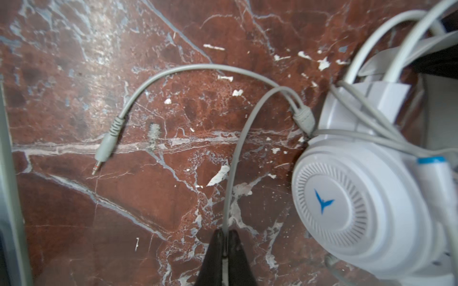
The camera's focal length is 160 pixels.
Operator: Answer false or true: in the wrist camera view, the gripper is to the right of the jack plug near (x=106, y=146).
Robot: true
Operator: Which direction should the jack plug near (x=106, y=146) be nudged, left or right, to bring it sideways toward the round earcup near (x=347, y=205) in the picture?
Robot: right
Operator: If you slide a card upward over the picture from the bottom, which of the jack plug near (x=106, y=146) or the round earcup near (x=347, y=205) disappears later?
Robot: the jack plug
